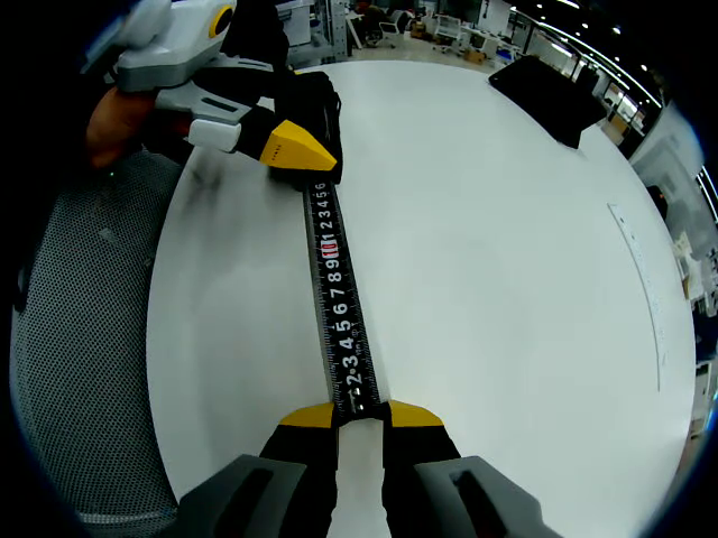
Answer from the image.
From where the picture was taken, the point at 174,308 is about 153 mm away.
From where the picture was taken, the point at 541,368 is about 126 mm away.
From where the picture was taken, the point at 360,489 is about 105 mm away.
